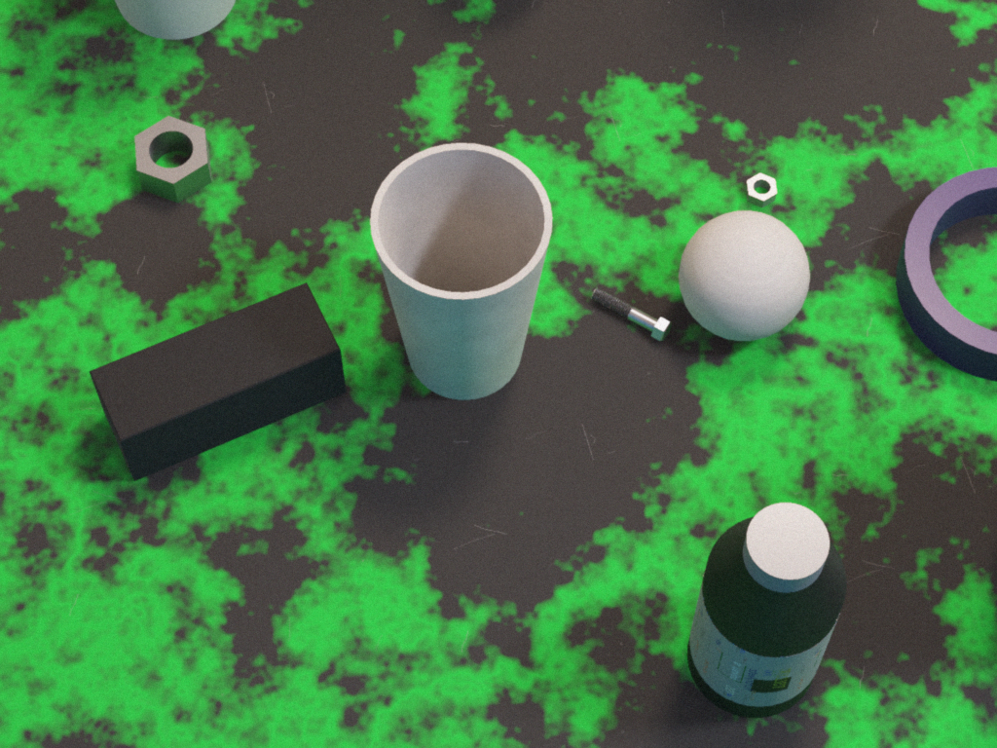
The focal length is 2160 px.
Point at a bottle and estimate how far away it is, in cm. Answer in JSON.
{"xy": [765, 612], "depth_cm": 79.5}
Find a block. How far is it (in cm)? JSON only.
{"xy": [220, 381], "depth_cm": 90.2}
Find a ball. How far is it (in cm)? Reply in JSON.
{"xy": [744, 276], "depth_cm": 91.2}
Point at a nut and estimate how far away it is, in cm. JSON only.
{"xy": [762, 183], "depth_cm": 99.1}
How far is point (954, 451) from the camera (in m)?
0.933
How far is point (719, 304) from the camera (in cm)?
91.9
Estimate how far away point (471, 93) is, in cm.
101.7
